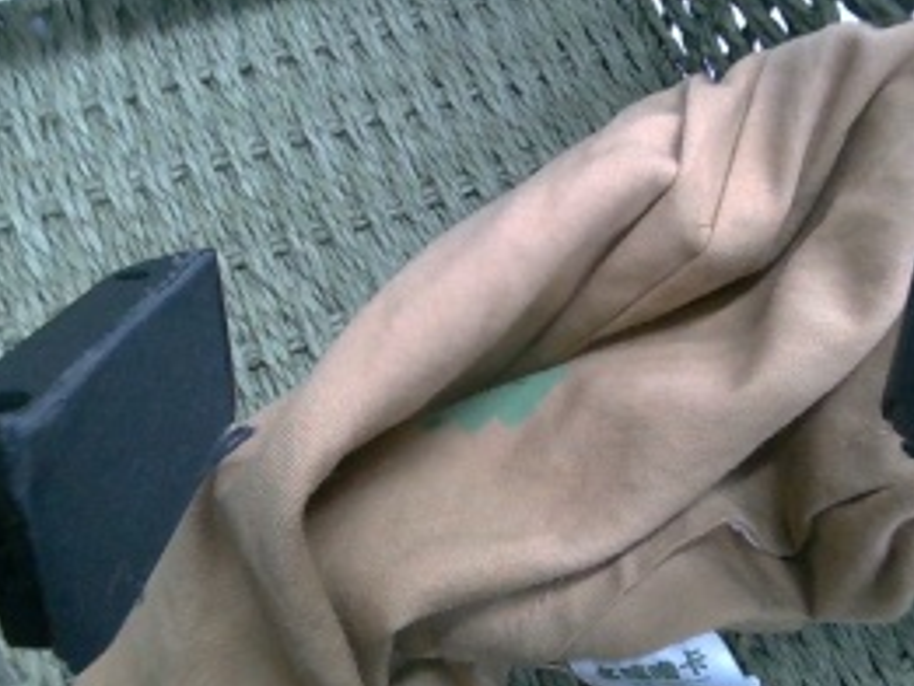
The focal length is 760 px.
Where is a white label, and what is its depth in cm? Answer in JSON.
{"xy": [663, 670], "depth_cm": 11.5}
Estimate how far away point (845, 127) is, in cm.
12.0
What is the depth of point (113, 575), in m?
0.072
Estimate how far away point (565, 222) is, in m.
0.113
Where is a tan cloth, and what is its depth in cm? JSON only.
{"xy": [593, 411], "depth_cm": 11.6}
